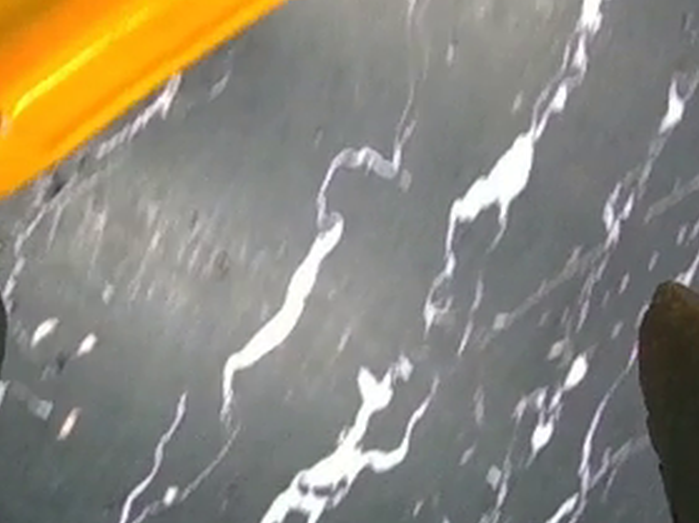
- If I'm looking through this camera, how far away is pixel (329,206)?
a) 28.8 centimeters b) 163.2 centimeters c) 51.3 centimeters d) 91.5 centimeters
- a
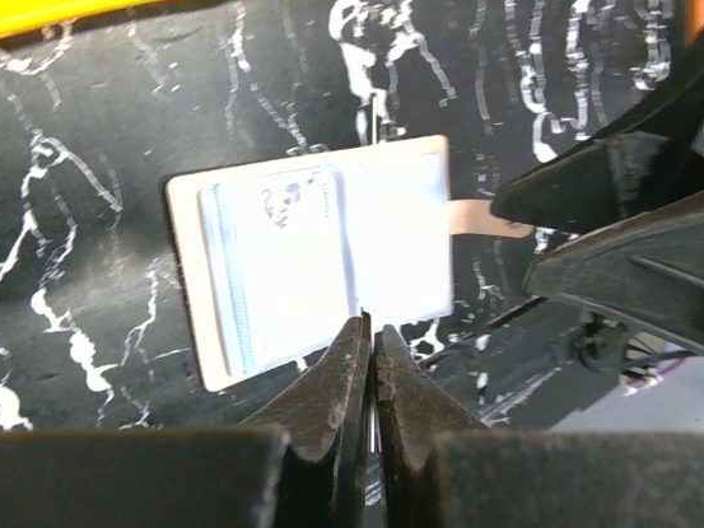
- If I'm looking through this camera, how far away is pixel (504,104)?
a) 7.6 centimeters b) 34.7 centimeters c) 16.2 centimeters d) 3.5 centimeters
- b
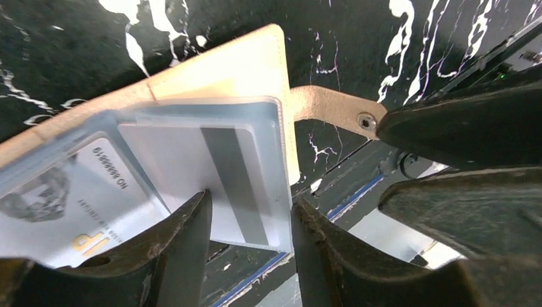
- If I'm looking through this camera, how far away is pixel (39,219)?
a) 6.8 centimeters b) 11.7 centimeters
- b
